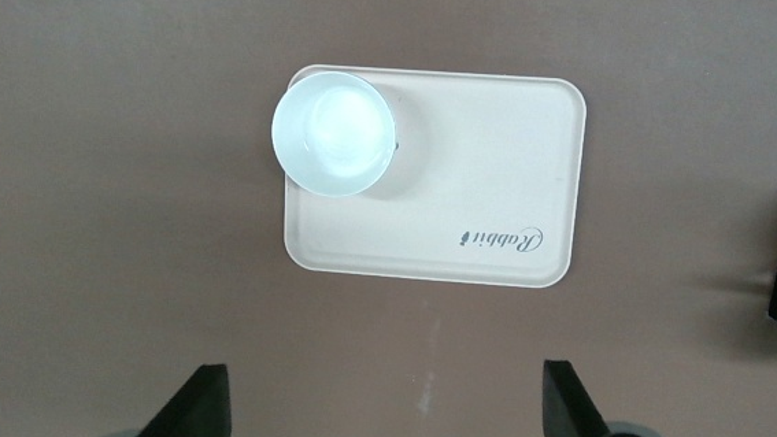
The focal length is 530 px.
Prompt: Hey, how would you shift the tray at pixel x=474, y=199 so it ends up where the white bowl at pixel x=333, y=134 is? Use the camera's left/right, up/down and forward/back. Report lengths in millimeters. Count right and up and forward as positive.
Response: [-146, 67, -19]

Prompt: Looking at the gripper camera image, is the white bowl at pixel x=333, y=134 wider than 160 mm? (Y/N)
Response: N

